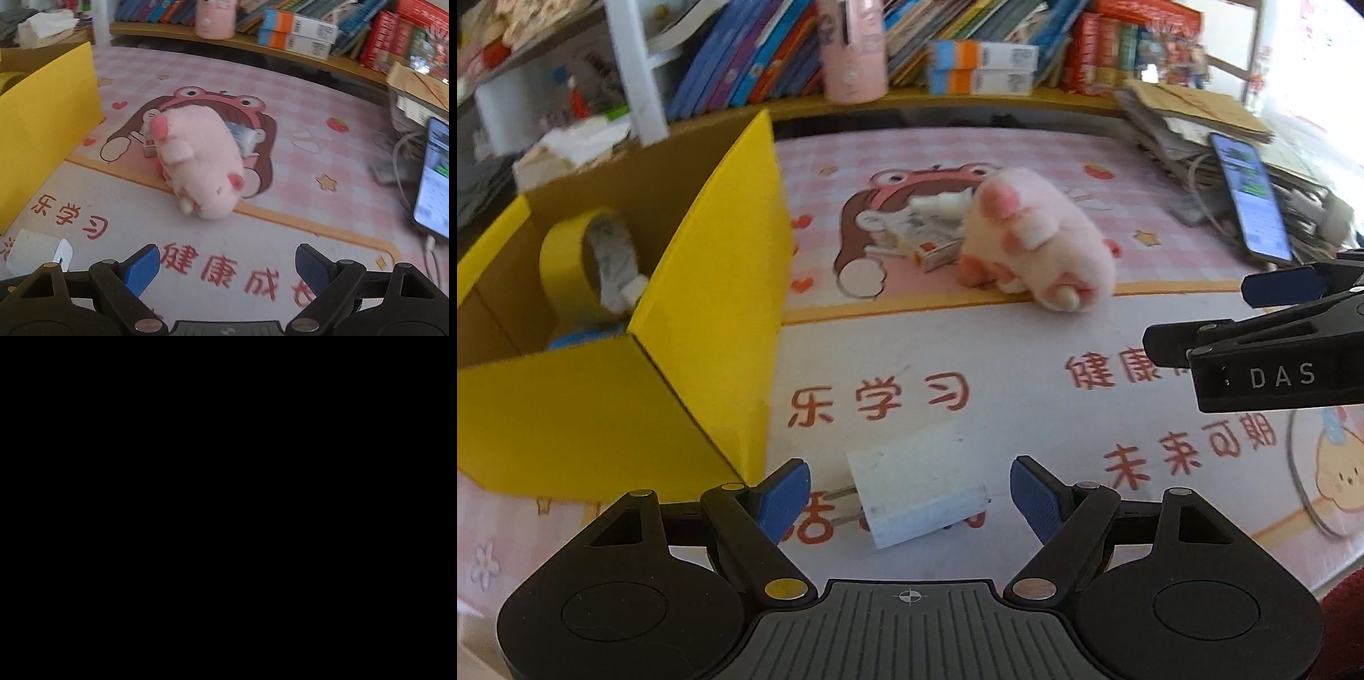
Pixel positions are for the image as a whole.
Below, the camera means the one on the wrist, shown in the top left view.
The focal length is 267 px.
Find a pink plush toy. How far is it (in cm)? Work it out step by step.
Pixel: (199, 165)
Endpoints: (181, 107), (222, 218)
Span in the image = sqrt((222 - 181)**2 + (218 - 107)**2) = 118 px
Physical span ~ 10.4 cm
Depth = focal length * physical span / span in the image = 267 * 10.4 / 118 = 23.5 cm
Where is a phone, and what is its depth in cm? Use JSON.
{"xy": [440, 175], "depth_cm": 25.0}
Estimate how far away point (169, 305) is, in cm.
18.9
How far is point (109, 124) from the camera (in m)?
0.34
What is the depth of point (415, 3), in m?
0.36
